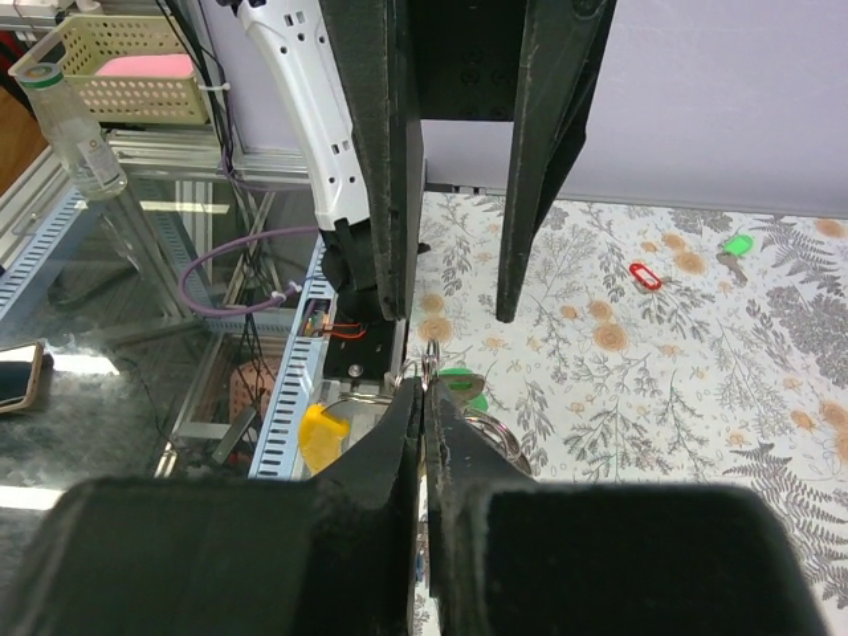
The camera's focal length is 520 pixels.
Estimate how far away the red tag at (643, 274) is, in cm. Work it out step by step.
Real size: about 4.4 cm
Edges: (633, 264), (657, 288)
Size in pixels = sqrt((657 - 633)^2 + (288 - 264)^2) = 34 px
Depth = focal length * real size / size in pixels = 520 * 4.4 / 34 = 67.3 cm
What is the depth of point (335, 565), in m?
0.034
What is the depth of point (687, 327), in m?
0.609
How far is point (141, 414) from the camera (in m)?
0.523
